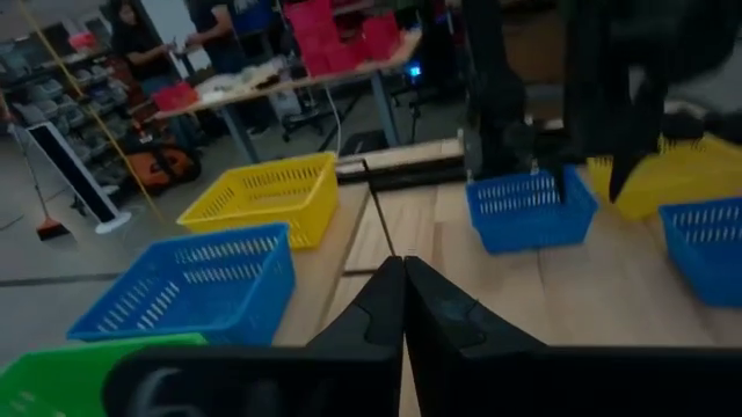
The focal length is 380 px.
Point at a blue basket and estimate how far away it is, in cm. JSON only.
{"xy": [514, 196], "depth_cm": 55.4}
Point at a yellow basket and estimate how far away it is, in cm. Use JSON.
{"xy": [282, 190], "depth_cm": 77.2}
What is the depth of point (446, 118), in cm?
313.4
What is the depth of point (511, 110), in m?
0.591
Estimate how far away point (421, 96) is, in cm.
349.7
